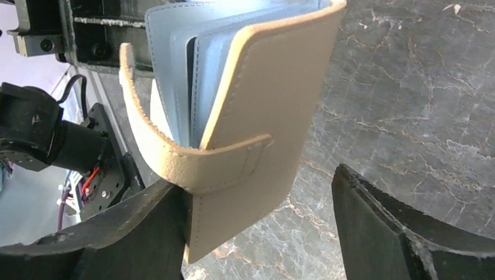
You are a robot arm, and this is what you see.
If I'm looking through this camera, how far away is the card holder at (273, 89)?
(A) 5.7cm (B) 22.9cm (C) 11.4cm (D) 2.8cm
C
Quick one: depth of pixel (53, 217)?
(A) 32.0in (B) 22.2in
B
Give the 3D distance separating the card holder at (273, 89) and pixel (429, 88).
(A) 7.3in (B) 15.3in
A
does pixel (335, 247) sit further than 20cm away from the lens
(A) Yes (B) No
A
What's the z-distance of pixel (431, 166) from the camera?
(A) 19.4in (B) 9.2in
B
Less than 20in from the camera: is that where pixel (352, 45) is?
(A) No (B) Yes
B
